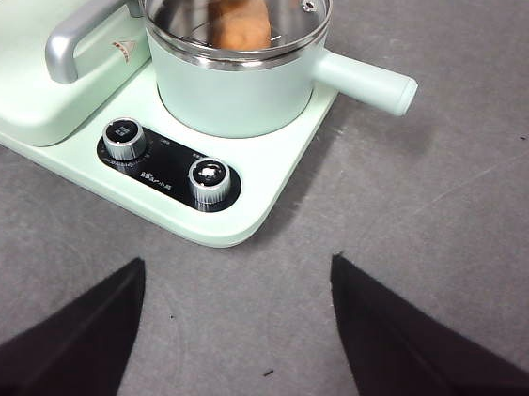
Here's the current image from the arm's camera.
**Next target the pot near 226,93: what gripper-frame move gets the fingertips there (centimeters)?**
1 cm left / 1 cm up / 23 cm forward.

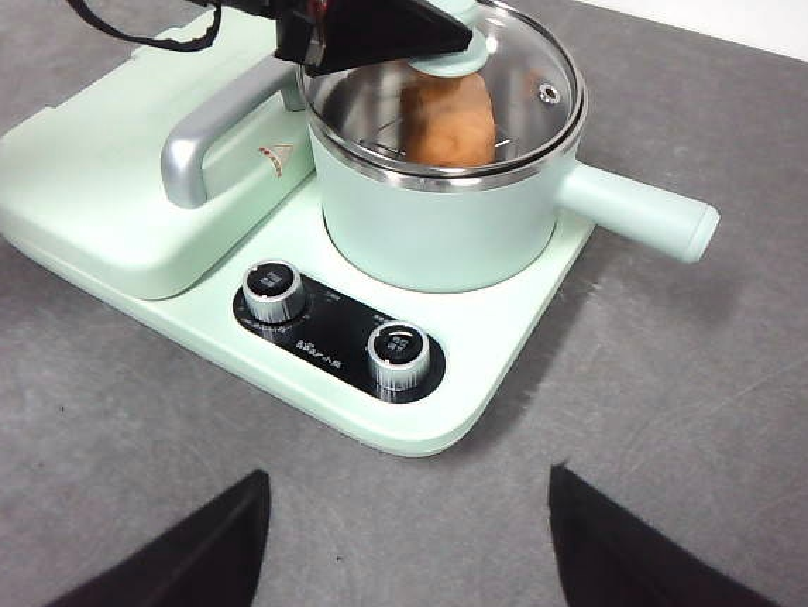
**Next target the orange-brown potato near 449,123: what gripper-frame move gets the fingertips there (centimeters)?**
2 cm right / 5 cm up / 26 cm forward.

